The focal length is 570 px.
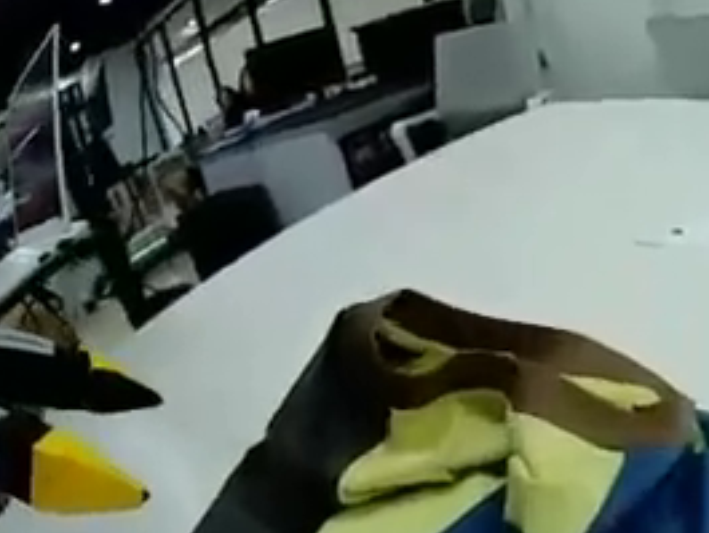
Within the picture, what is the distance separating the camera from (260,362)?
413mm

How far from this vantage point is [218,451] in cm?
32.7

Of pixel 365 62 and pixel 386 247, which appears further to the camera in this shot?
pixel 365 62

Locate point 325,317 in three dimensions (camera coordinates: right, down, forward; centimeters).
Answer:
(-2.3, 3.8, 44.0)

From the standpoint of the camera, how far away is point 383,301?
233 millimetres

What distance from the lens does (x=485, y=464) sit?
20.3cm

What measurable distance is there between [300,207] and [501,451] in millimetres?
2306

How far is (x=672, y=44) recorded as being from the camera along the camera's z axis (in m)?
1.572

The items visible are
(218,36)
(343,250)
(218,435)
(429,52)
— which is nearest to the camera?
(218,435)

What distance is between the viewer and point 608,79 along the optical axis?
221.3 centimetres

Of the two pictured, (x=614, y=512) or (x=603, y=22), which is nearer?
(x=614, y=512)

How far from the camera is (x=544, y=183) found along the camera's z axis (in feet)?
1.889

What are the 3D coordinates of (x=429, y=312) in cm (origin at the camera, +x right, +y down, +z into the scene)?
(3.1, 1.9, 22.8)

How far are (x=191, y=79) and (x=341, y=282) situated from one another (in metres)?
6.174

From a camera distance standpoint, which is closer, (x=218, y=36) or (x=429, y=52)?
(x=429, y=52)

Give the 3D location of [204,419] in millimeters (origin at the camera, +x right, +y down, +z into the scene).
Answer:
(-106, 96, 368)

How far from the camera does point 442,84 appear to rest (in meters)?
2.288

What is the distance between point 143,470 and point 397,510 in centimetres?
21.5

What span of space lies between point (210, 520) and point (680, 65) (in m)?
1.887

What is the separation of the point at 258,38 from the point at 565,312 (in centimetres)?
526.7

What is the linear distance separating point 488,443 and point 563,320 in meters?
0.140

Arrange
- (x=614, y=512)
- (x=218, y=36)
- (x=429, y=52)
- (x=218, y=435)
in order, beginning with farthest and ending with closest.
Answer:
1. (x=218, y=36)
2. (x=429, y=52)
3. (x=218, y=435)
4. (x=614, y=512)

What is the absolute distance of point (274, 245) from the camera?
69.4 centimetres
